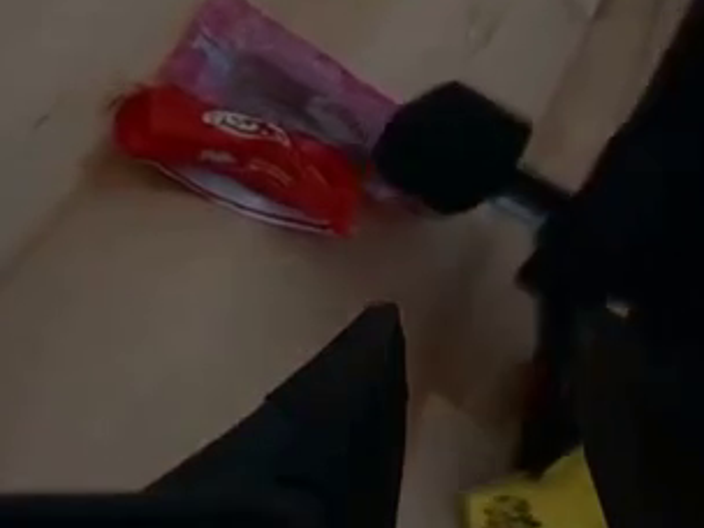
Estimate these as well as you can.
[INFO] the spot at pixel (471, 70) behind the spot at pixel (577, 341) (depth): 25.3 centimeters
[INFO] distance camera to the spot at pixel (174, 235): 25.3 centimeters
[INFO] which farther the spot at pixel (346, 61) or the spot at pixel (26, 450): The spot at pixel (346, 61)
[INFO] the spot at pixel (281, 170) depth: 25.8 centimeters
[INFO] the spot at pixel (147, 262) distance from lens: 24.5 centimeters
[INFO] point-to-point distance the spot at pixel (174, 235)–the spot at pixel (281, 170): 4.1 centimeters
